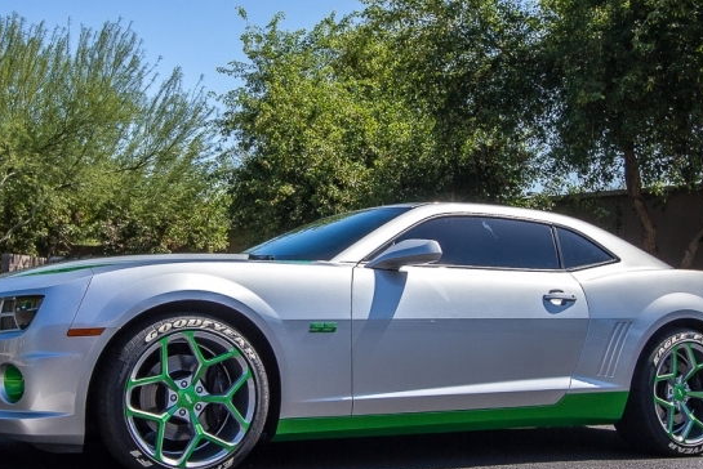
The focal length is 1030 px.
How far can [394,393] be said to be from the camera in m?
5.29

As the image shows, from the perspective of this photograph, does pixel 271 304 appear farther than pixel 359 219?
No

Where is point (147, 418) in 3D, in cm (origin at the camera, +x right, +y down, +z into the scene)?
(-94, 85, 473)

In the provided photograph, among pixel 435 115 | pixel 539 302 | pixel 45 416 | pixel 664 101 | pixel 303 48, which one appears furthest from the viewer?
pixel 303 48

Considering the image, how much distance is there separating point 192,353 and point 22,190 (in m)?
18.1

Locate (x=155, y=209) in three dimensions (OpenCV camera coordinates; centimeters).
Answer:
(-458, -59, 2401)

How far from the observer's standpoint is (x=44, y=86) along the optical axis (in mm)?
20988

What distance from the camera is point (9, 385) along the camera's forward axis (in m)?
4.74

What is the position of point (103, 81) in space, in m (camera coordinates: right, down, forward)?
(-5.18, -3.20, 21.52)

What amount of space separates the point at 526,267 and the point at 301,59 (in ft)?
82.4

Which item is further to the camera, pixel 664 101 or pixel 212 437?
pixel 664 101

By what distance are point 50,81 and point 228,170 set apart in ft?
20.5

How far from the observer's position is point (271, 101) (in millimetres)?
27353

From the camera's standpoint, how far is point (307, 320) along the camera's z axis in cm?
512

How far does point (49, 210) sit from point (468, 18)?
12334mm

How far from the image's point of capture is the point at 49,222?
83.3ft

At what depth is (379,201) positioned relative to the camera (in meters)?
18.4

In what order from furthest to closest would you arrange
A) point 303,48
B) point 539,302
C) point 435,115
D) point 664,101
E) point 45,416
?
1. point 303,48
2. point 435,115
3. point 664,101
4. point 539,302
5. point 45,416

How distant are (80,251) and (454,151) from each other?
43.4 ft

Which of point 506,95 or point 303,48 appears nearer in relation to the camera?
point 506,95

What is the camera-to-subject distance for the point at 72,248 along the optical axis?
2642 centimetres

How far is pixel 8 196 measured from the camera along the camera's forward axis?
74.8 ft

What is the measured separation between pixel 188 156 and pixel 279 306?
19.2 m
